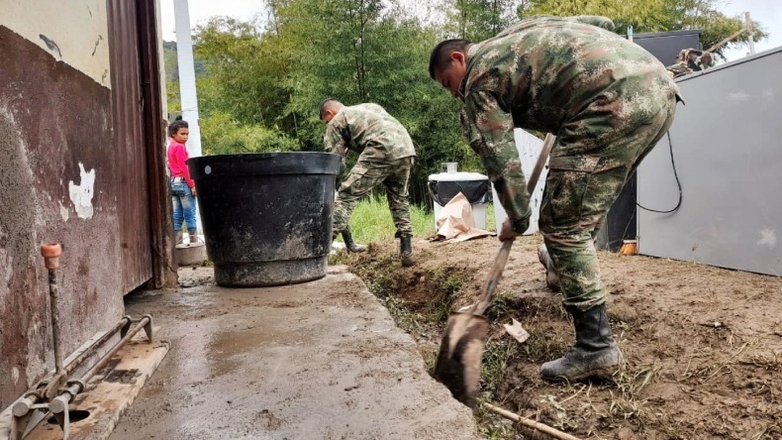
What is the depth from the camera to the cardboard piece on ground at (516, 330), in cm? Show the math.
Edges: (504, 323), (525, 341)
Physical size parallel to the image plane: about 13.8 cm
Size in pixels = sqrt((525 - 504)^2 + (341 - 323)^2) = 28 px
Focal length: about 550 px
Distance = focal length * physical size / size in pixels = 550 * 13.8 / 28 = 271.1 cm
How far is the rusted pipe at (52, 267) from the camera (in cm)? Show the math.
Edges: (53, 243), (55, 373)
Physical size parallel to the image plane: about 31.9 cm
Size in pixels = sqrt((55 - 53)^2 + (373 - 243)^2) = 130 px
Distance = focal length * physical size / size in pixels = 550 * 31.9 / 130 = 135.0 cm
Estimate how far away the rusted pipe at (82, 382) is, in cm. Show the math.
Edges: (52, 413), (152, 321)
Physical size parallel to the image plane: about 34.8 cm
Size in pixels = sqrt((152 - 52)^2 + (413 - 321)^2) = 136 px
Distance = focal length * physical size / size in pixels = 550 * 34.8 / 136 = 140.7 cm
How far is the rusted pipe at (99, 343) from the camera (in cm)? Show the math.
Edges: (66, 373), (131, 319)
Physical size parallel to the image plane: about 26.6 cm
Size in pixels = sqrt((131 - 66)^2 + (373 - 319)^2) = 85 px
Distance = focal length * physical size / size in pixels = 550 * 26.6 / 85 = 172.1 cm
